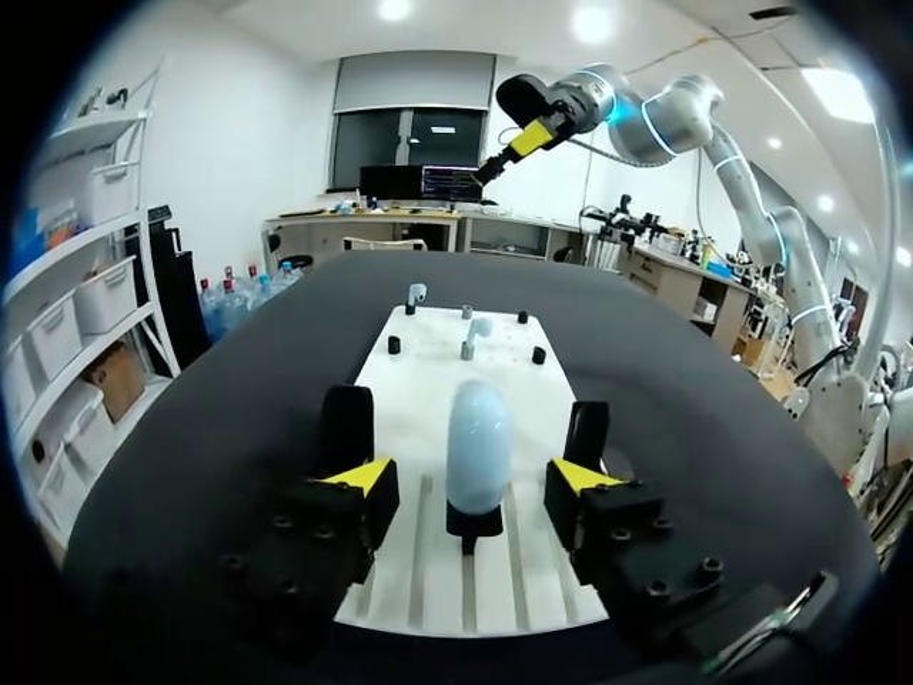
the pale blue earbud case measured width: 0.022 m
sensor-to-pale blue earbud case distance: 0.097 m
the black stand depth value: 0.096 m
